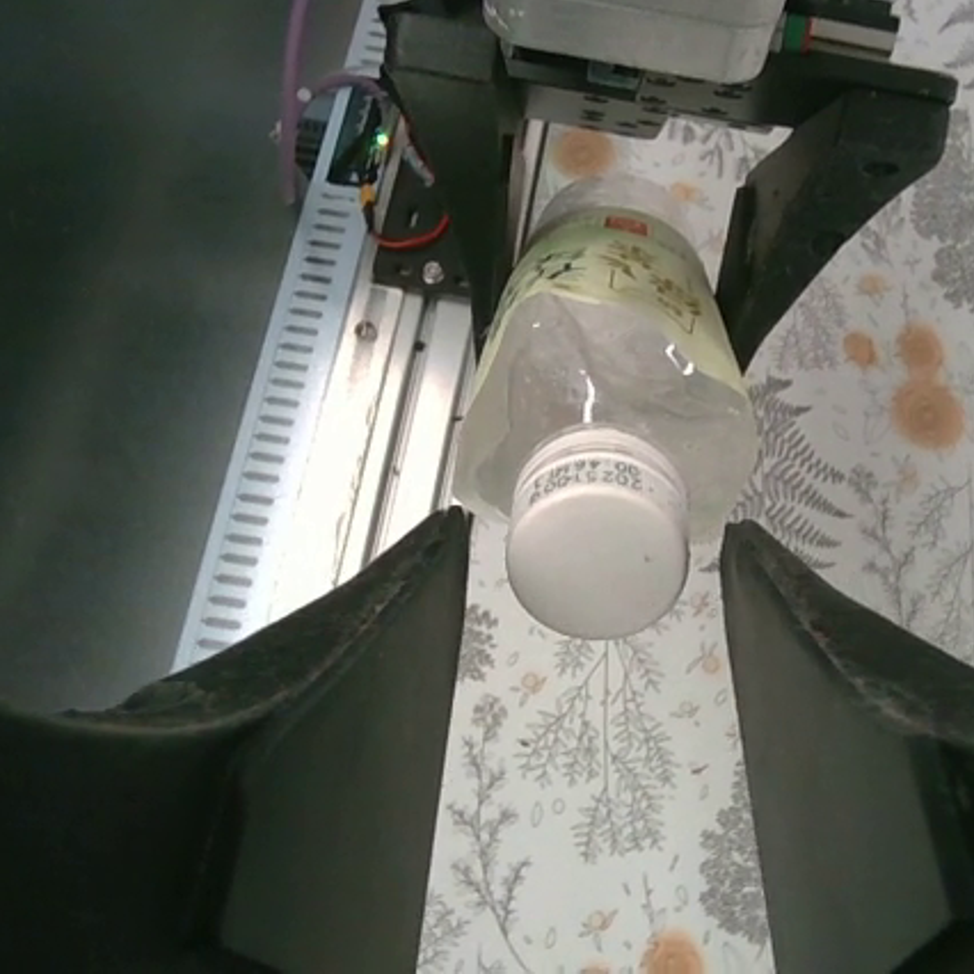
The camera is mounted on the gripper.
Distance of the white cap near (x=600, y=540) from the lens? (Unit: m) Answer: 0.141 metres
